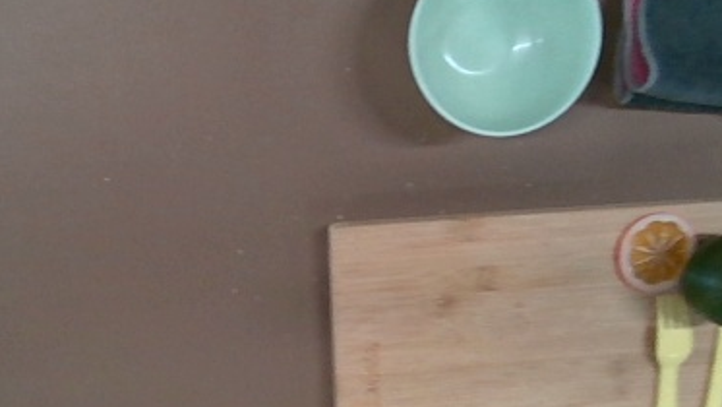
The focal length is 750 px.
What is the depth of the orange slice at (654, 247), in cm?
52.8
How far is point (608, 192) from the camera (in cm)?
54.0
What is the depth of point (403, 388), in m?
0.551
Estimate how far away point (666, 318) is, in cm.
54.1
